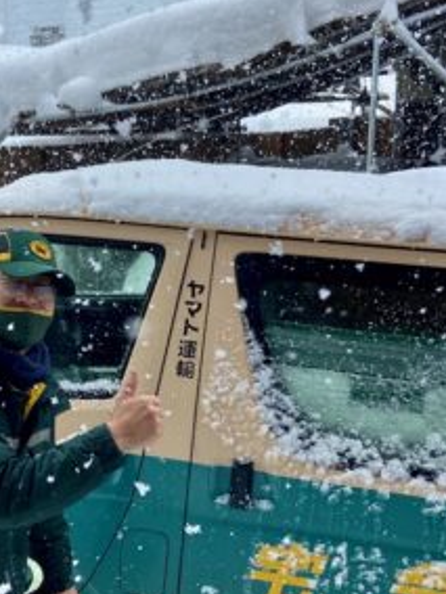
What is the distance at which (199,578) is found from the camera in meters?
2.51

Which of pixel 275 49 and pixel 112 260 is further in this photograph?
pixel 275 49

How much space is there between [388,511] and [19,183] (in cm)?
156

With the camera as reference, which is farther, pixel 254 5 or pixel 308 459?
pixel 254 5

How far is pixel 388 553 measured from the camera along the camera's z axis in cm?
245

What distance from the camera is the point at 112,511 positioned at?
2.55 metres

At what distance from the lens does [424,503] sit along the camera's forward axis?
8.02 ft

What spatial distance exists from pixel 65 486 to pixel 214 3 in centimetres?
302

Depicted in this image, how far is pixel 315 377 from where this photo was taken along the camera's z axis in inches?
103

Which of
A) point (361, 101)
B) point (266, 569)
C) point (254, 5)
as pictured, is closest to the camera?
point (266, 569)

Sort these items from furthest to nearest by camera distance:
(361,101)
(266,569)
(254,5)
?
(361,101)
(254,5)
(266,569)

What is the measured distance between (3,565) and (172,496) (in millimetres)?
745

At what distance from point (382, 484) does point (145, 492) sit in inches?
26.9

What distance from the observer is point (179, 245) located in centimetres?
264

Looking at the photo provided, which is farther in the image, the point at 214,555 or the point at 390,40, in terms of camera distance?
the point at 390,40

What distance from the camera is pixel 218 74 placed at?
4.24 meters

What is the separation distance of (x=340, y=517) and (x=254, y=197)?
0.96 metres

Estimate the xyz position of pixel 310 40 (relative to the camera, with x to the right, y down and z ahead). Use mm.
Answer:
(377, -1121, 4107)

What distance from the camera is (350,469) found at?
2500 mm

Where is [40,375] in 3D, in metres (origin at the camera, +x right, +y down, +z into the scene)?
(-0.41, 0.18, 1.92)

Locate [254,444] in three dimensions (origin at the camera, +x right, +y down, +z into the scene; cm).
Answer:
(9, 43, 252)

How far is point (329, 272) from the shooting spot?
2592 mm

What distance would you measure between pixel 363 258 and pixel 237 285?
36 centimetres
